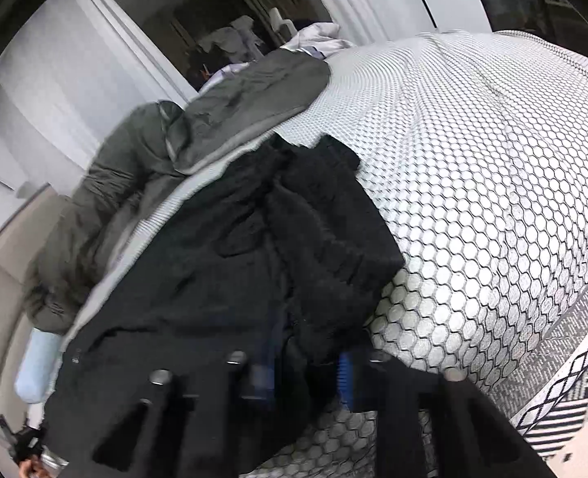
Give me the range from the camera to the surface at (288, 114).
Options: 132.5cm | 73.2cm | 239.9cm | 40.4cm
40.4cm
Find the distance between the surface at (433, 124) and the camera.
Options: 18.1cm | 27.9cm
18.1cm
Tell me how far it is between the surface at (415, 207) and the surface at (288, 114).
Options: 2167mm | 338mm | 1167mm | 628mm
338mm
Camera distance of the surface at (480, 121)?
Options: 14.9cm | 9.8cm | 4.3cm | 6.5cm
14.9cm
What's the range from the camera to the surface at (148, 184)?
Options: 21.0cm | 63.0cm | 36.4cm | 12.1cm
63.0cm
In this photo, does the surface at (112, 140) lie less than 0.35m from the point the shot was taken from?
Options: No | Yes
No
